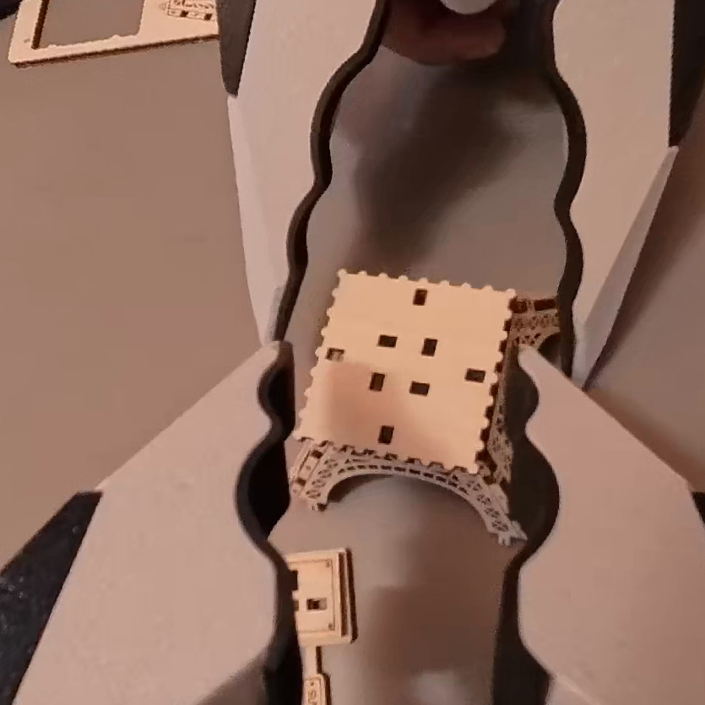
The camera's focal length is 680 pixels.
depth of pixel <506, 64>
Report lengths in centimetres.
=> 23 cm.
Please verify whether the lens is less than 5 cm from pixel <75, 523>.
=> No.
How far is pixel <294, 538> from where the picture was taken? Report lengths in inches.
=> 8 in.
